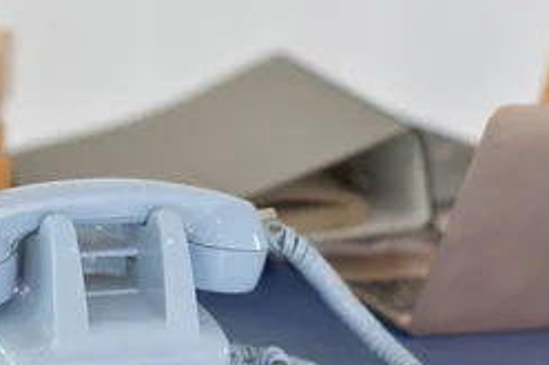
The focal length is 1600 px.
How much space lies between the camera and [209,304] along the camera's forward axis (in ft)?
3.55

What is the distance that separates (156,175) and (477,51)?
167 cm

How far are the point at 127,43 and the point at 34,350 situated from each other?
5.91ft

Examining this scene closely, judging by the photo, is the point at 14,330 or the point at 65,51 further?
the point at 65,51

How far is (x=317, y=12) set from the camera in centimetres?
269

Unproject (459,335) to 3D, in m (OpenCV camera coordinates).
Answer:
(0.12, 0.10, 1.05)

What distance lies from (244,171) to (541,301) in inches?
10.4

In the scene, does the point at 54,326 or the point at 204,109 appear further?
the point at 204,109

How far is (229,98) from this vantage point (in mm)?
1376

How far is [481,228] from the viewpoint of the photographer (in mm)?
985

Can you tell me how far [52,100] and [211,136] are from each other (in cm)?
132

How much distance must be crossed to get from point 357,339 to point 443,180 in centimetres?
36

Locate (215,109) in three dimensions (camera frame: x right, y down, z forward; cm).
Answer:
(-5, -6, 136)

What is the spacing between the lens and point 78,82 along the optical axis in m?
2.59

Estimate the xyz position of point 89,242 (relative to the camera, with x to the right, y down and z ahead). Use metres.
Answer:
(-0.11, 0.04, 0.93)

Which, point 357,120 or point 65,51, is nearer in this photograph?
point 357,120

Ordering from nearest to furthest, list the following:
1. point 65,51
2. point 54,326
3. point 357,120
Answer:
point 54,326
point 357,120
point 65,51

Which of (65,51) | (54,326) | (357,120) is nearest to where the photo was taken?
(54,326)

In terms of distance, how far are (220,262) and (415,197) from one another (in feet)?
1.17

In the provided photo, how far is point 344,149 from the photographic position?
1.18 metres

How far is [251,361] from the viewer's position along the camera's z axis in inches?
36.4

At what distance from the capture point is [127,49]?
8.55 feet

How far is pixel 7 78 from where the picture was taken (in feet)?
5.19
